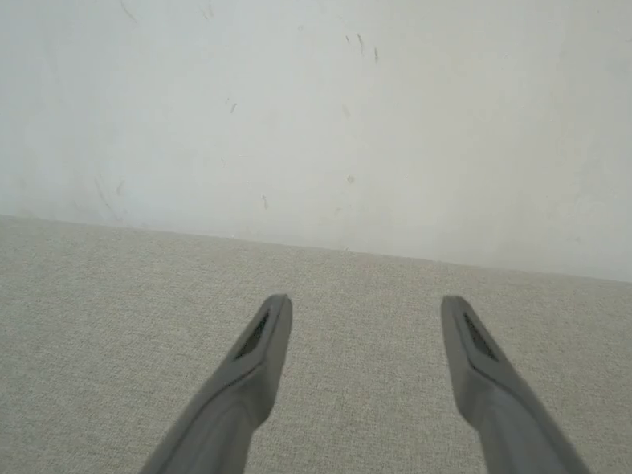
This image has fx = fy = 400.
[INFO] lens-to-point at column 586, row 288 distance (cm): 38.2
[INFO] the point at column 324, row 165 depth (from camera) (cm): 52.4
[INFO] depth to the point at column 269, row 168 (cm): 54.9
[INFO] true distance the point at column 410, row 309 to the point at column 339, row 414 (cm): 12.8
